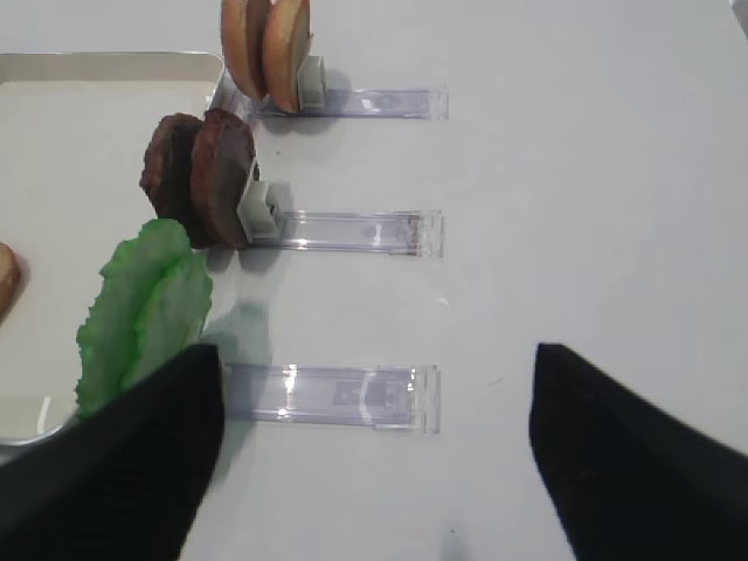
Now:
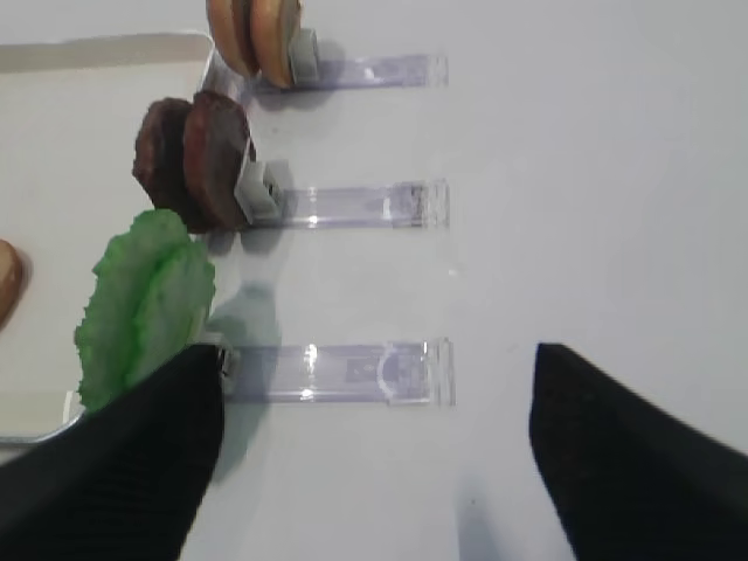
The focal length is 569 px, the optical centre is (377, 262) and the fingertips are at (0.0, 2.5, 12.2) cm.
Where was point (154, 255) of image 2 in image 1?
[159, 262]
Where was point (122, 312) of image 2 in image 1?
[124, 316]
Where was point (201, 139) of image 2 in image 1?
[210, 155]
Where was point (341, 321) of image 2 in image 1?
[332, 344]
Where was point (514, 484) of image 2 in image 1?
[494, 515]
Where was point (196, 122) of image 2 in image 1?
[206, 138]
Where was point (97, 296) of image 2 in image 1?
[102, 297]
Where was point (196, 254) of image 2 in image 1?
[198, 266]
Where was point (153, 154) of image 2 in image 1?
[162, 166]
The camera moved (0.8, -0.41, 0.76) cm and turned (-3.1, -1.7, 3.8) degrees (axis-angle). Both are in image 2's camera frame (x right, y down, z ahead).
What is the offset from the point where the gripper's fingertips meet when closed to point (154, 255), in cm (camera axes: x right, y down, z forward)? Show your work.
Same point in image 1: (159, 262)
Lens distortion: small
With the camera's turn undone = (159, 262) rotated by (3.1, 1.7, -3.8) degrees = (177, 245)
Parallax in x = 177 - 154 = 23 px
Pixels from centre = 177 - 377 = -200 px
Depth = (focal length × move right - pixels from centre × move ahead) / parallax = (569 × 0.8 - (-200) × 0.76) / 23 = (455.2 - (-152)) / 23 = 607.2 / 23 = 26.4 cm
Right of the camera = (x - centre x) × depth / focal length = (154 - 377) × 26.4 / 569 = -10.3 cm
Down from the camera = (y - centre y) × depth / focal length = (255 - 262) × 26.4 / 569 = -0.3 cm
Offset = (right, down, depth) - fingertips = (-10.3, -0.3, 26.4) - (0.0, 2.5, 12.2) = (-10.3, -2.8, 14.2) cm
Between the fingers? no
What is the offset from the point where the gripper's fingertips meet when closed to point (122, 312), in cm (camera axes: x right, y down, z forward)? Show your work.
Same point in image 1: (124, 316)
Lens distortion: small
With the camera's turn undone = (124, 316) rotated by (3.1, 1.7, -3.8) degrees = (148, 300)
Parallax in x = 148 - 122 = 26 px
Pixels from centre = 148 - 377 = -229 px
Depth = (focal length × move right - pixels from centre × move ahead) / parallax = (569 × 0.8 - (-229) × 0.76) / 26 = (455.2 - (-174.04)) / 26 = 629.24 / 26 = 24.2 cm
Right of the camera = (x - centre x) × depth / focal length = (122 - 377) × 24.2 / 569 = -10.8 cm
Down from the camera = (y - centre y) × depth / focal length = (312 - 262) × 24.2 / 569 = 2.1 cm
Offset = (right, down, depth) - fingertips = (-10.8, 2.1, 24.2) - (0.0, 2.5, 12.2) = (-10.8, -0.4, 12.0) cm
Between the fingers? no
